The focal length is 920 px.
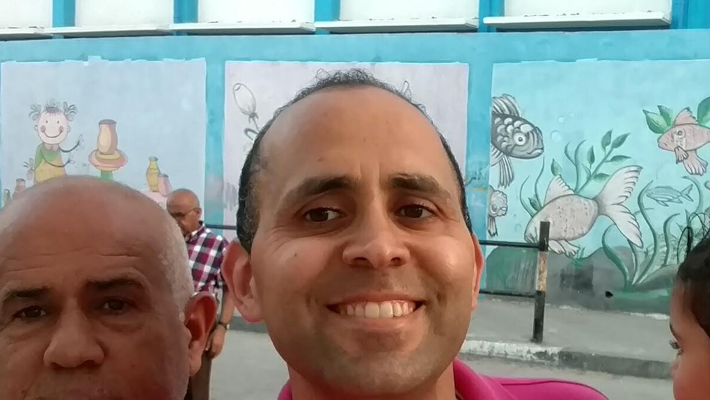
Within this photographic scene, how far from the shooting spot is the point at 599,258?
1081cm

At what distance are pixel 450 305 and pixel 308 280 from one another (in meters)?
0.22

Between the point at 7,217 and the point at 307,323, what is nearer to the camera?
the point at 307,323

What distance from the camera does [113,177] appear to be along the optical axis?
1437 centimetres

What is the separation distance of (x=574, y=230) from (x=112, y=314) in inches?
388

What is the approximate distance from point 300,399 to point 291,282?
0.21 metres

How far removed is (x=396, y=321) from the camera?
133cm

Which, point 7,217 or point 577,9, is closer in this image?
point 7,217

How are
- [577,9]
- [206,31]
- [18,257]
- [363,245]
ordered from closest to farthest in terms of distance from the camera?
[363,245] → [18,257] → [577,9] → [206,31]

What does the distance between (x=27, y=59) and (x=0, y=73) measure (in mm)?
638

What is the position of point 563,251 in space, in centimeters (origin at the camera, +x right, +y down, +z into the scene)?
(256, 63, 1105)

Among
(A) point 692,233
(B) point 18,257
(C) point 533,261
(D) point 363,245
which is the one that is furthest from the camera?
(C) point 533,261

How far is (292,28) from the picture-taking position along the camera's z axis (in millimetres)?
15062

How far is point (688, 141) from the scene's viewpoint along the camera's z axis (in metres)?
10.3

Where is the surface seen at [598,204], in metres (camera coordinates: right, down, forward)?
(2.91, 0.05, 10.76)

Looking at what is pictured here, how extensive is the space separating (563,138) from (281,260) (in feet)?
32.8

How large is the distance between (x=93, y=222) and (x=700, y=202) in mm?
9667

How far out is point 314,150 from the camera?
1.41 m

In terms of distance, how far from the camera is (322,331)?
1.33 m

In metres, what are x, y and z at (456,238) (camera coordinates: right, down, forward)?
(0.16, 0.06, 1.44)

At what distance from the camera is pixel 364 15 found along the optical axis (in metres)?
14.8

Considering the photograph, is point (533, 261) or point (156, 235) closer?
point (156, 235)

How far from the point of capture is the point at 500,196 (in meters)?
11.3
